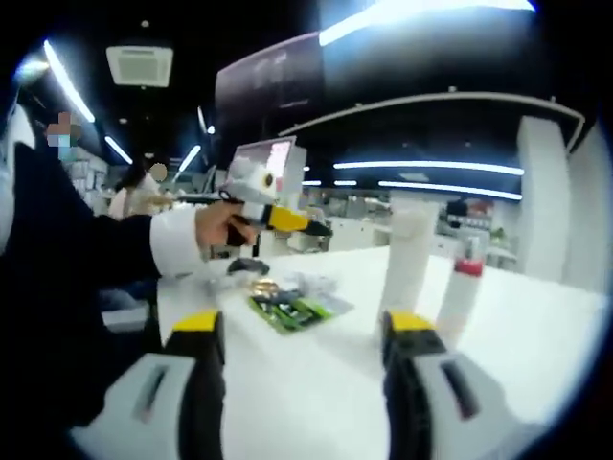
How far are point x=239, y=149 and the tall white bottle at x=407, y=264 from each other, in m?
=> 0.896 meters.
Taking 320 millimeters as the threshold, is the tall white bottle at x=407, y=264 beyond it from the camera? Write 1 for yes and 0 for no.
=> 0
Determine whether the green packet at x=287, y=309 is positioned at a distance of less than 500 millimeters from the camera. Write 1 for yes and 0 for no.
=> 1
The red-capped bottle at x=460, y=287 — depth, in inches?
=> 6.0 inches.
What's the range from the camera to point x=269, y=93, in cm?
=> 66.1 centimeters.
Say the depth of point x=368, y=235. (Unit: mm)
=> 2755 millimeters.
